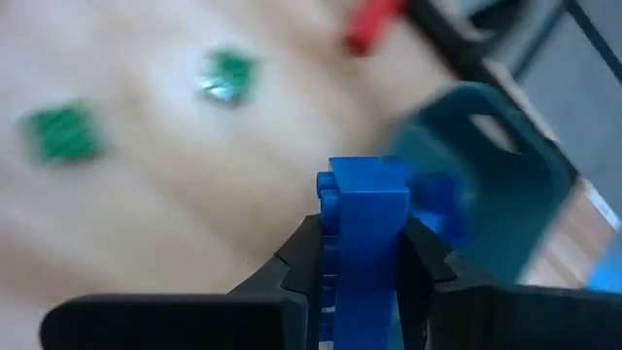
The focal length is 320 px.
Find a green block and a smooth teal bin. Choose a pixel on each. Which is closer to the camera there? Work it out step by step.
Green block: pixel (61, 134), depth ≈ 19.3 cm
Smooth teal bin: pixel (515, 183), depth ≈ 27.1 cm
Comparison: 19.3 < 27.1
Answer: green block
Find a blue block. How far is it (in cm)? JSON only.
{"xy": [363, 193], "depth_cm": 8.6}
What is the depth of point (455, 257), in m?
0.073
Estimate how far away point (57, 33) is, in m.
0.205
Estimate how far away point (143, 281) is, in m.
0.232
